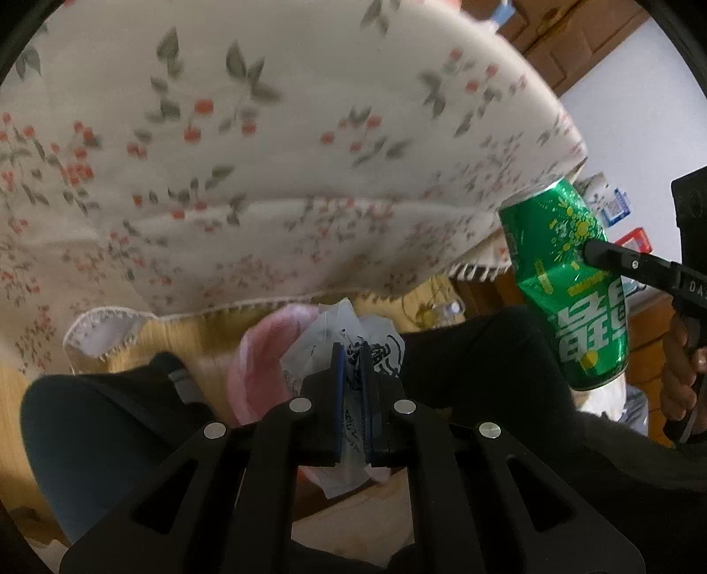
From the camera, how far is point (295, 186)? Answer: around 21.1 cm
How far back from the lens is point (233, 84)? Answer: around 11.4 cm
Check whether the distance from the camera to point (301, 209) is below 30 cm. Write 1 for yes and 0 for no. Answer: 1
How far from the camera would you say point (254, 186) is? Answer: around 20.1 cm
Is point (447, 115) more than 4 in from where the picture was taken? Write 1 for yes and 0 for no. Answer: 1
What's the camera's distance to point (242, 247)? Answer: around 27.5 cm
